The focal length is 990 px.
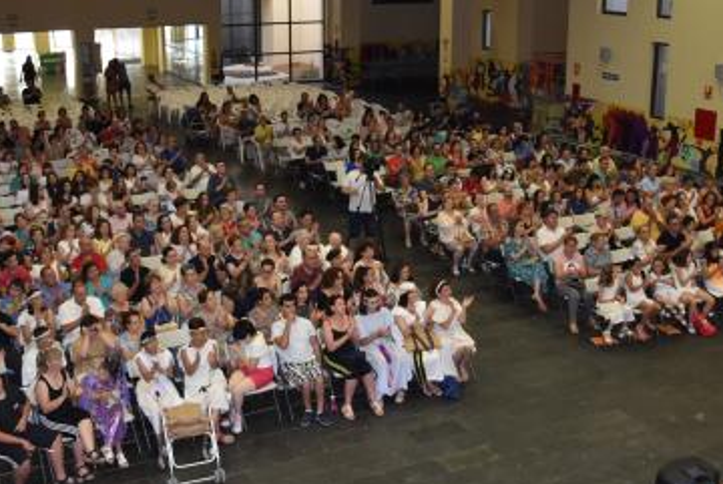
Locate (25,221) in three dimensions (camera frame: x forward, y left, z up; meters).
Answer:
(12.04, 4.09, 0.25)

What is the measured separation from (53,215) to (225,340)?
14.9 ft

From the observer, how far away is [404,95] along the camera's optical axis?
28.8 meters

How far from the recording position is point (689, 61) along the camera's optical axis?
1886 centimetres

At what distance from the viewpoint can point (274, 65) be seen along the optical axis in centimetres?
3162

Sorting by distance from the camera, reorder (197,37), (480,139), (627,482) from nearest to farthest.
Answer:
(627,482), (480,139), (197,37)

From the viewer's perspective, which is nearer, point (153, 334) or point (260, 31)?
point (153, 334)

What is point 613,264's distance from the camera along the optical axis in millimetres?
11735

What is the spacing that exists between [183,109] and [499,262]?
12.3 meters

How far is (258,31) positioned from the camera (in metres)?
31.0

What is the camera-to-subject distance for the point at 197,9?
95.3 feet

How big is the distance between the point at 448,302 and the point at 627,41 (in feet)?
40.4

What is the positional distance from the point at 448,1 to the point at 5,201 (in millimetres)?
13204

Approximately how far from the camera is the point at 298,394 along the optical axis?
9.85 meters

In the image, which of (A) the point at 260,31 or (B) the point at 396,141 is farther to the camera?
(A) the point at 260,31

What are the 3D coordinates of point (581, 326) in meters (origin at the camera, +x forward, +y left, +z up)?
(11.61, -2.57, -0.98)

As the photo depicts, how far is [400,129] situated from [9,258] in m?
9.80

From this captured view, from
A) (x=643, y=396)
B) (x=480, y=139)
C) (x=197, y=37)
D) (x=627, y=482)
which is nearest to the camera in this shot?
(x=627, y=482)

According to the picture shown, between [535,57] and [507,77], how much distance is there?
92 centimetres

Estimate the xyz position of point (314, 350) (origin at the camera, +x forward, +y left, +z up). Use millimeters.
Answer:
(9385, 445, -1020)

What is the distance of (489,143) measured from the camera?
17.2 metres

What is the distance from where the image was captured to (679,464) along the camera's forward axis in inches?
279
